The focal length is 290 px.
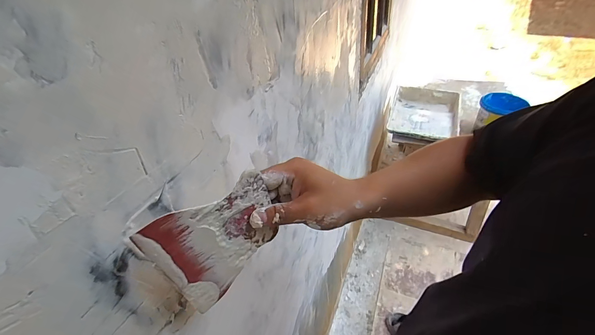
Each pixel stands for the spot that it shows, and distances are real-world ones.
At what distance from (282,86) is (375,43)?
3.111ft

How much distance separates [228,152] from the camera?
32.7 cm

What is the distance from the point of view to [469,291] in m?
0.327

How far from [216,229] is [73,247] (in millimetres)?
93

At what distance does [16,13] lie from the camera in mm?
141

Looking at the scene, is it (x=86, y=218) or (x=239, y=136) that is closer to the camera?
(x=86, y=218)

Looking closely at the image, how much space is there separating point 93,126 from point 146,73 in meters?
0.055

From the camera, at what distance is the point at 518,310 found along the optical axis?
0.303m

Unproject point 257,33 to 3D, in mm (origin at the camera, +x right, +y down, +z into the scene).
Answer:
(-46, -157, 344)

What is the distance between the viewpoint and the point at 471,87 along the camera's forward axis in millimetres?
1550

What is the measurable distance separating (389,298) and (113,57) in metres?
1.355

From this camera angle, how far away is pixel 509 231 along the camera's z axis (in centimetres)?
31.6

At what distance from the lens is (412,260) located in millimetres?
1387

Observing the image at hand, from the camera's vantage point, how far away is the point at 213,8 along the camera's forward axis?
265 millimetres

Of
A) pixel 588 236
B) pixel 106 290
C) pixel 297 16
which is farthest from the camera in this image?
pixel 297 16

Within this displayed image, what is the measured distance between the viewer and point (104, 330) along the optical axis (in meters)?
0.215

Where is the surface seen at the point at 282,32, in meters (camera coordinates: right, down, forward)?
(-0.020, -0.182, 0.399)

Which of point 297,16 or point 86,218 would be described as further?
point 297,16

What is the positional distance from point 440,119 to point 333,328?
1009 mm

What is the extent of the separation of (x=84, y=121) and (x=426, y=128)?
1279 millimetres

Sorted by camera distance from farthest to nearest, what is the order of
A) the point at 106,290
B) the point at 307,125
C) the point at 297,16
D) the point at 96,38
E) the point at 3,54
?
1. the point at 307,125
2. the point at 297,16
3. the point at 106,290
4. the point at 96,38
5. the point at 3,54

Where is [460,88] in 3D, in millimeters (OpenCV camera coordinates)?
(861, -418, 1556)
